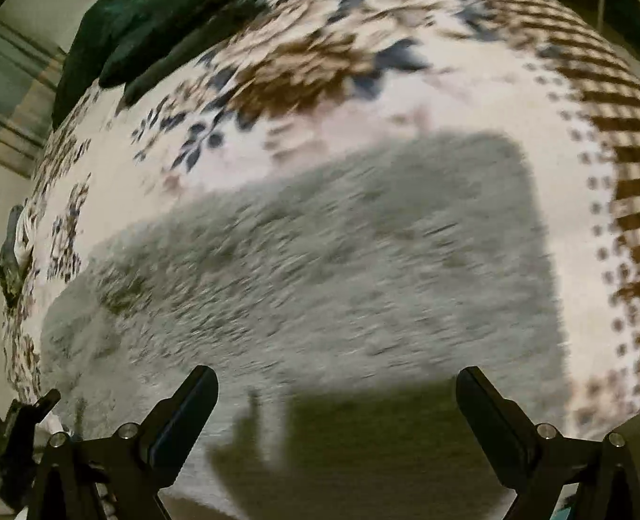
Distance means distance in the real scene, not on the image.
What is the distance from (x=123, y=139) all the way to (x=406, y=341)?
43.0 centimetres

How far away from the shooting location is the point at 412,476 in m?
0.11

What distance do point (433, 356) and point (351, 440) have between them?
0.06 m

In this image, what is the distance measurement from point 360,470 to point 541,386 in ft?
0.34

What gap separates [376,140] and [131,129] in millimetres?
356

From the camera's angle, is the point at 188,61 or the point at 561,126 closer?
the point at 561,126

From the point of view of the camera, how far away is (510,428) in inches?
2.37

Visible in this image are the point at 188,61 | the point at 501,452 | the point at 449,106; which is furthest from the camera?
the point at 188,61

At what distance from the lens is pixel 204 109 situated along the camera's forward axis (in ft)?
0.85

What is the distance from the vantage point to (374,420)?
129 mm

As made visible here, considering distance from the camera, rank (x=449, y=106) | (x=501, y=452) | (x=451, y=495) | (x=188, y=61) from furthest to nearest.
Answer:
1. (x=188, y=61)
2. (x=449, y=106)
3. (x=451, y=495)
4. (x=501, y=452)

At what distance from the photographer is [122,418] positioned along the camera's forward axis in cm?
17.7

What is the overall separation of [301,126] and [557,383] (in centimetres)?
23.0

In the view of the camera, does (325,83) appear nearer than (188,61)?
Yes

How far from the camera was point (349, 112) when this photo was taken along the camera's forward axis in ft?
0.62

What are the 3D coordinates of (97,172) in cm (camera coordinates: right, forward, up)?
(-32.7, 32.4, 13.6)

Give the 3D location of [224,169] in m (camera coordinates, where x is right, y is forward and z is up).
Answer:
(-0.076, 0.216, 0.073)

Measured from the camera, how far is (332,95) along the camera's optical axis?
200mm

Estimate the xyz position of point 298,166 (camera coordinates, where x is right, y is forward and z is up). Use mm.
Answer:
(-14, 189, 63)

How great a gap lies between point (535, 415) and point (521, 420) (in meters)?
0.07

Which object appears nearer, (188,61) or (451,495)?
(451,495)

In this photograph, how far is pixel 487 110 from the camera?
15.7cm

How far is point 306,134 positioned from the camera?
0.644 feet
